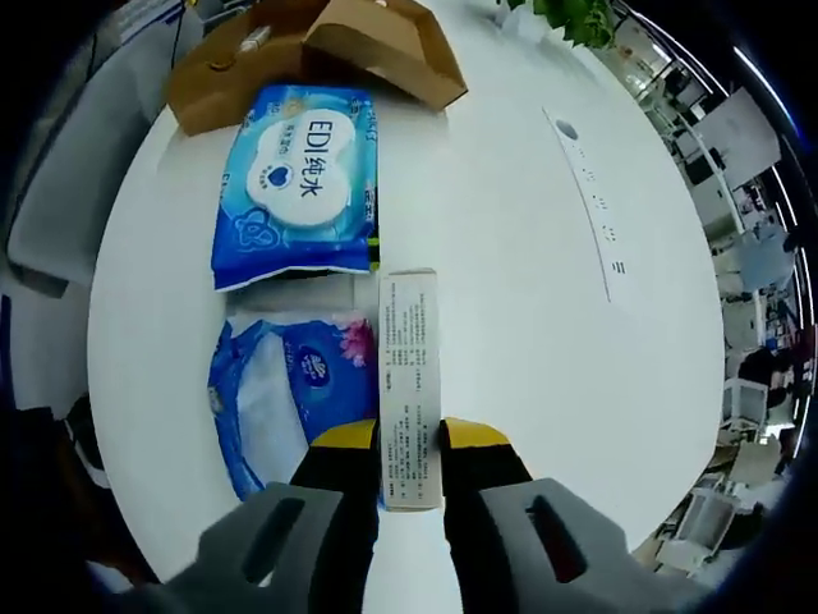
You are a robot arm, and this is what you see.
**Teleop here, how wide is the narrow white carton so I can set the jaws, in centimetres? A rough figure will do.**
3 cm

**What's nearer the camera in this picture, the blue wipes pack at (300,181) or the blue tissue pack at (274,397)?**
the blue tissue pack

